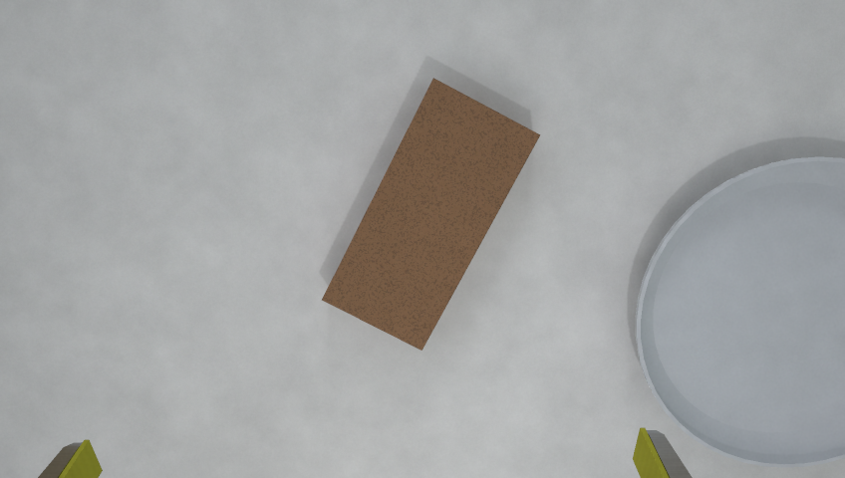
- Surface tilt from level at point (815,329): 0°
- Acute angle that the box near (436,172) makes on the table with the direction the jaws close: 61°
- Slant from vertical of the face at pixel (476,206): 90°
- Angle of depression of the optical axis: 80°
